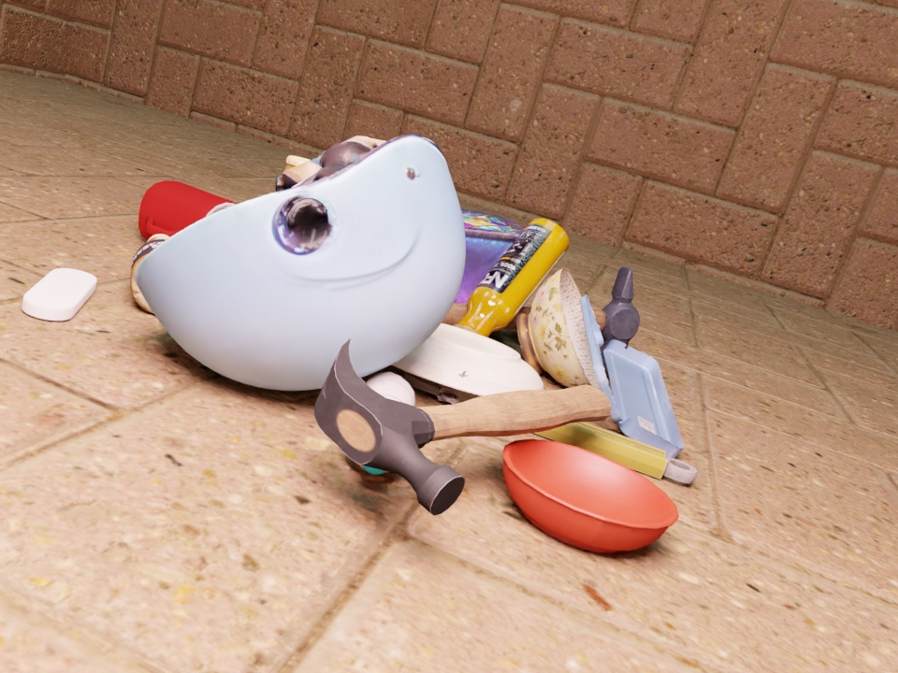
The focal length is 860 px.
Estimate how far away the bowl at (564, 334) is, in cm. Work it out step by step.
Edges: (555, 271), (580, 385)
Physical size across the line of sight ≈ 12.8 cm
Size in the image = √((580 − 555)² + (385 − 271)²) = 117 px
Depth = focal length × physical size ÷ size in the image = 860 × 12.8 ÷ 117 = 94.1 cm
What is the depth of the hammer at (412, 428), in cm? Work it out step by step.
Edges: (331, 366), (608, 417)
Physical size across the line of sight ≈ 19.9 cm
Size in the image = √((608 − 331)² + (417 − 366)²) = 282 px
Depth = focal length × physical size ÷ size in the image = 860 × 19.9 ÷ 282 = 60.7 cm
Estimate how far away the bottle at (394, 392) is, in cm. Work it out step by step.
Edges: (388, 371), (382, 475)
Physical size across the line of sight ≈ 7.5 cm
Size in the image = √((388 − 382)² + (475 − 371)²) = 104 px
Depth = focal length × physical size ÷ size in the image = 860 × 7.5 ÷ 104 = 62.0 cm
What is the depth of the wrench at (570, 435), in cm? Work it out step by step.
Edges: (401, 374), (696, 479)
Physical size across the line of sight ≈ 28.2 cm
Size in the image = √((696 − 401)² + (479 − 374)²) = 313 px
Depth = focal length × physical size ÷ size in the image = 860 × 28.2 ÷ 313 = 77.5 cm
